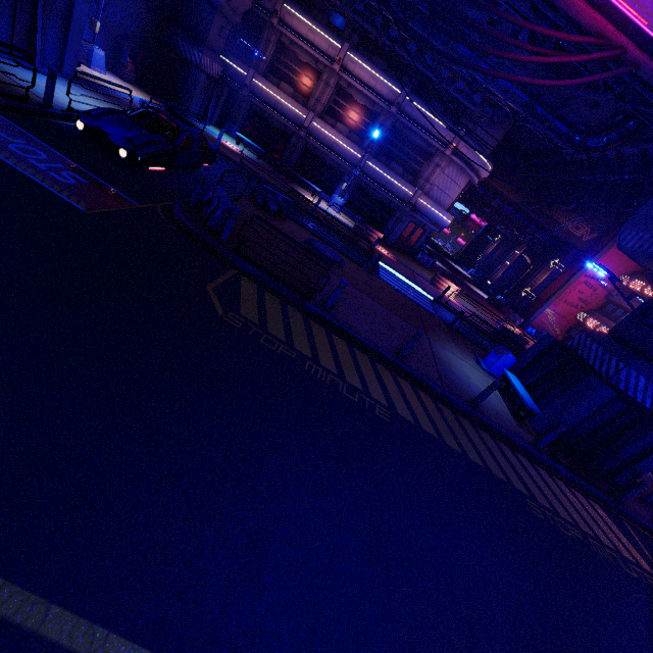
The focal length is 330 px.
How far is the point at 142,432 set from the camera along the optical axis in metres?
4.12

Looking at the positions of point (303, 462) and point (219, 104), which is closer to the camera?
point (303, 462)

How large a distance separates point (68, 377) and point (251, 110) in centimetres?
2764

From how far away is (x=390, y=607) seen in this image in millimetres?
4145

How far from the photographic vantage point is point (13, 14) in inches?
426

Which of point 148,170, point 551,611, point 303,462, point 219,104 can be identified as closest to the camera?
point 303,462

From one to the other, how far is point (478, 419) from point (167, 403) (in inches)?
354

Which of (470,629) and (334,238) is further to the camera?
(334,238)

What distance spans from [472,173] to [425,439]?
24290 millimetres

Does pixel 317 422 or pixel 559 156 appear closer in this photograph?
pixel 317 422

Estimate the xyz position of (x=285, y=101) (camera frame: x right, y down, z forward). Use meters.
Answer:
(-3.01, -16.41, 23.81)

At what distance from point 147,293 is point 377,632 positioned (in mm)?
6278

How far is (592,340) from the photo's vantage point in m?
12.5

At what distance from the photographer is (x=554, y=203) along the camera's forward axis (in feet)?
104

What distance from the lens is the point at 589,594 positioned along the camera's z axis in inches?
259

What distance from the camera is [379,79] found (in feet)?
73.6

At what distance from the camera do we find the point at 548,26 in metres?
9.39

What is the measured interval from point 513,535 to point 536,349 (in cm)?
953

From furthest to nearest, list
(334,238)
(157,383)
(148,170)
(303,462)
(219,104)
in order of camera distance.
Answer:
(219,104), (334,238), (148,170), (303,462), (157,383)

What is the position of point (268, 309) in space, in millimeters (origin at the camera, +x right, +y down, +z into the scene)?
(-1465, -428, 8297)

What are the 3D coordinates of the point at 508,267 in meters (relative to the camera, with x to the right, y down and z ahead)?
(23.99, -7.73, 43.00)

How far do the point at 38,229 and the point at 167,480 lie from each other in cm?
531

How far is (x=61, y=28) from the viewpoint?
12289 millimetres
